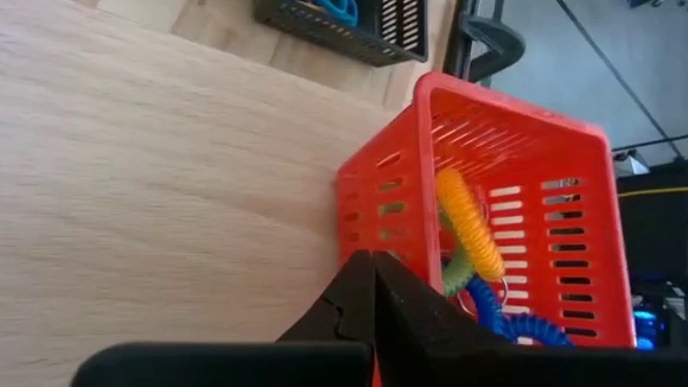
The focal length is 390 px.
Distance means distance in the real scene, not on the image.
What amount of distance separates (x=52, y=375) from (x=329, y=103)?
26.0 cm

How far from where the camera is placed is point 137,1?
251mm

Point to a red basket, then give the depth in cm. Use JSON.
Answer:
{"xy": [497, 210], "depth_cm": 32.4}

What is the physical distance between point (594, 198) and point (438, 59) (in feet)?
0.757

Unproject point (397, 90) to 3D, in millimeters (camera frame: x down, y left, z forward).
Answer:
(-101, -53, 378)

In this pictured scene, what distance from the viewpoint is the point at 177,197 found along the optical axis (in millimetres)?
249

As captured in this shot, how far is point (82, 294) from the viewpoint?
212 millimetres

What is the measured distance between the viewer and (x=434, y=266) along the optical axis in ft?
0.535

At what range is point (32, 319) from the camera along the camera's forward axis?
19.9 centimetres

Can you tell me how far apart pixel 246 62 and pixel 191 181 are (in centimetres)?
10.1

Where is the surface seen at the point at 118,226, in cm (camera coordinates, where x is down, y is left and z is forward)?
(2.0, 13.6, 22.7)

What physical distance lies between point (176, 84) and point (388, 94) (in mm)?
194

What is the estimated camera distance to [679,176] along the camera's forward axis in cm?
190.8

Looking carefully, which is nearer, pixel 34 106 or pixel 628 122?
pixel 34 106

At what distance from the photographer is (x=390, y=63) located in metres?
0.357

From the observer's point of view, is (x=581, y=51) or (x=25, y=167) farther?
(x=581, y=51)

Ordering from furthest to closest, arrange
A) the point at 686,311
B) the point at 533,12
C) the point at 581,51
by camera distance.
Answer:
1. the point at 581,51
2. the point at 533,12
3. the point at 686,311

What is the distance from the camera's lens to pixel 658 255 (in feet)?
5.699
